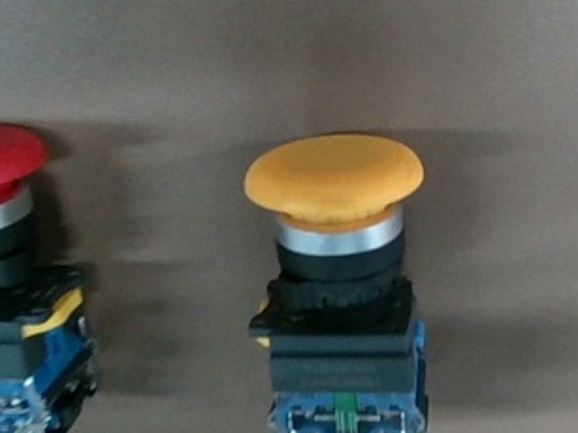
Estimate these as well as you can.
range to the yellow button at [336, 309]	6.6 in.
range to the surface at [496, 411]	7.9 in.
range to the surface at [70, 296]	7.7 in.
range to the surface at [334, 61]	6.9 in.
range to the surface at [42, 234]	8.1 in.
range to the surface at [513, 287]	7.4 in.
